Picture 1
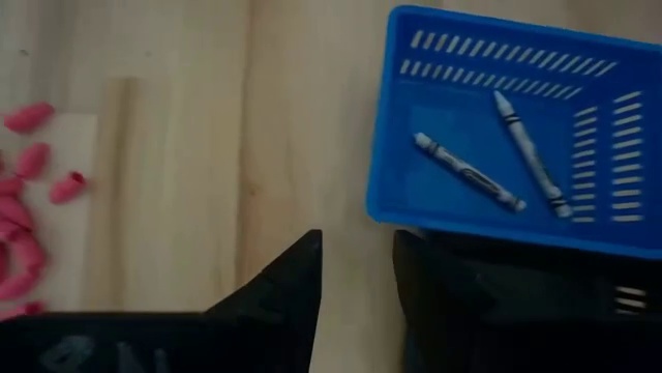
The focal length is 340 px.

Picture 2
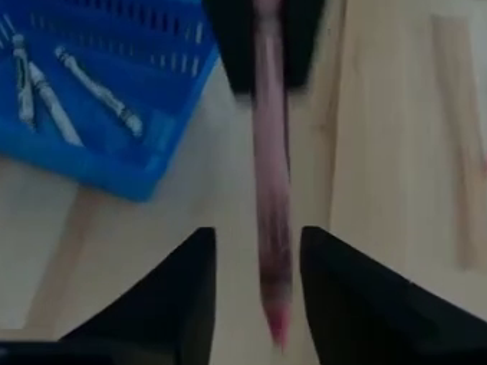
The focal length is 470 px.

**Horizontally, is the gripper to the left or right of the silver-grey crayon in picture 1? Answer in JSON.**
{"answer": "left"}

